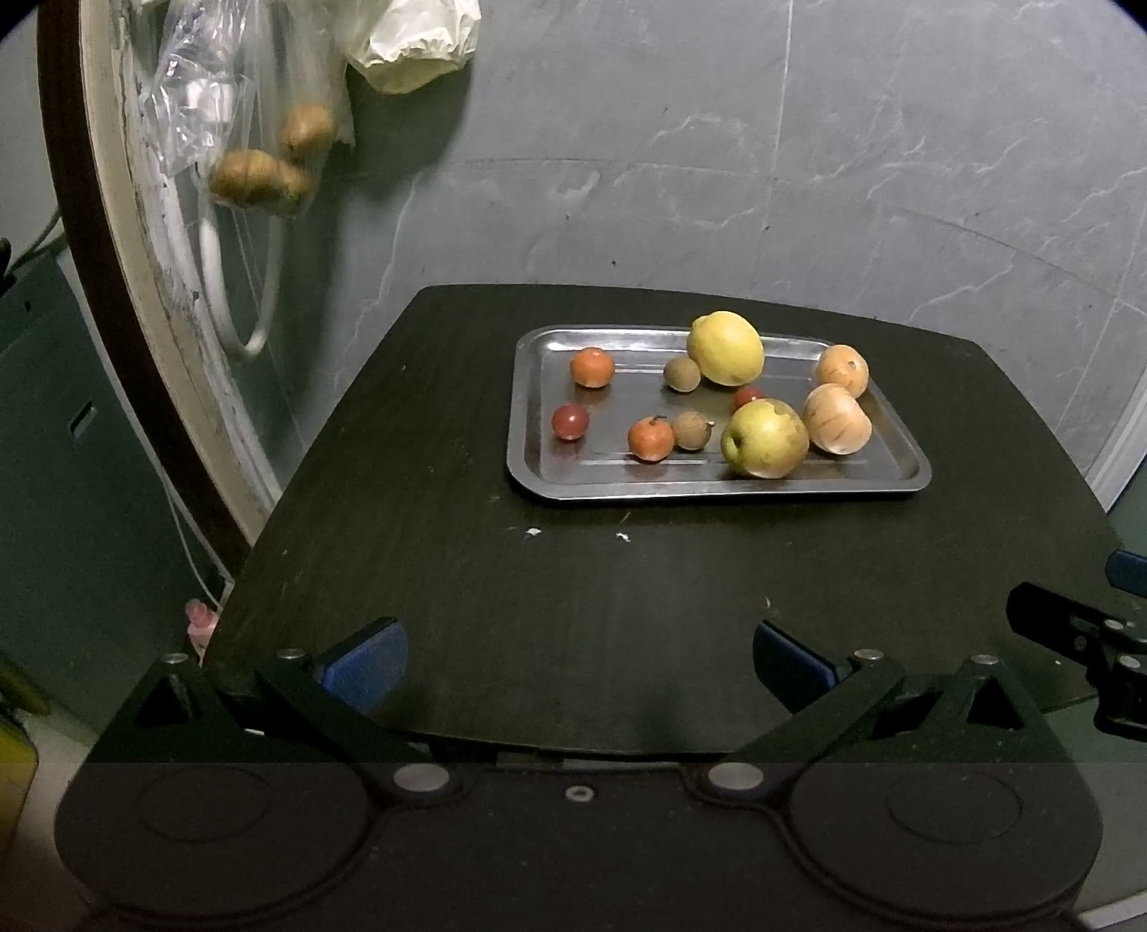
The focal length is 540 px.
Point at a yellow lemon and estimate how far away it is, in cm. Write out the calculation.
Pixel: (725, 348)
Edges: (703, 315), (749, 383)
Size in pixels = sqrt((749 - 703)**2 + (383 - 315)**2) = 82 px
Real size ~ 6.1 cm
Depth = focal length * real size / size in pixels = 540 * 6.1 / 82 = 40.2 cm
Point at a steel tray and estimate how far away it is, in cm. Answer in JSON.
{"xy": [890, 478], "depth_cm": 33.6}
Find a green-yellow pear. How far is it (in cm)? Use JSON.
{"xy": [763, 439], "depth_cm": 29.7}
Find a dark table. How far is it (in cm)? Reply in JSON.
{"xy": [445, 573], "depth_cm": 27.6}
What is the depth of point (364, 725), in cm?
7.2
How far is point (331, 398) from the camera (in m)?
0.648
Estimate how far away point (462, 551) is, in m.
0.286
